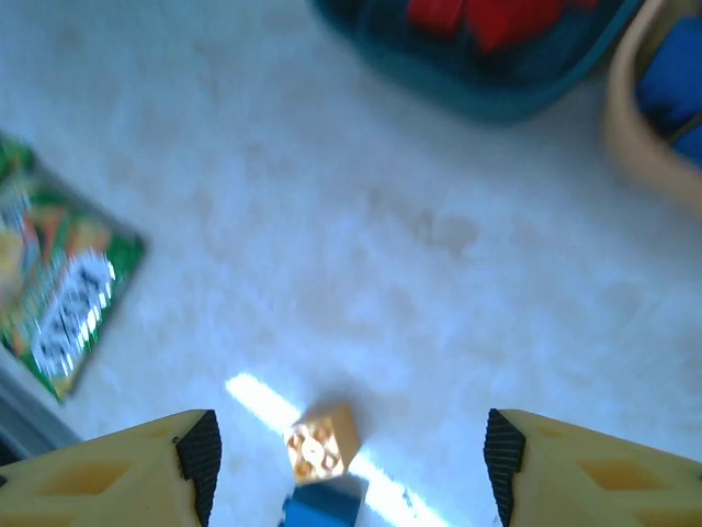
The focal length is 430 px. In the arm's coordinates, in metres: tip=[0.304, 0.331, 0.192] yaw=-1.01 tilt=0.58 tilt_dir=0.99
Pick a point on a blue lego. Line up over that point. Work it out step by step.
Blue lego: at (315, 505)
Where the gripper would land: (428, 343)
Offset right in the image ≈ -0.067 m
Offset up in the image ≈ -0.096 m
Image right, in the arm's axes = (cos(yaw), sin(yaw)) = (cos(-1.01), sin(-1.01)) = (0.532, -0.847)
Image up, in the arm's axes = (-sin(yaw), cos(yaw)) = (0.847, 0.532)
Move = offset right × image right + offset up × image up = -0.067 × (0.532, -0.847) + (-0.096) × (0.847, 0.532) = (-0.117, 0.006) m
Target = tip + move = (0.304, 0.331) + (-0.117, 0.006) = (0.187, 0.337) m
Length of the move = √((-0.117)² + 0.006²) = 0.117 m
Lined up before moving (within 0.02 m)? 0.117 ≥ 0.02, so no
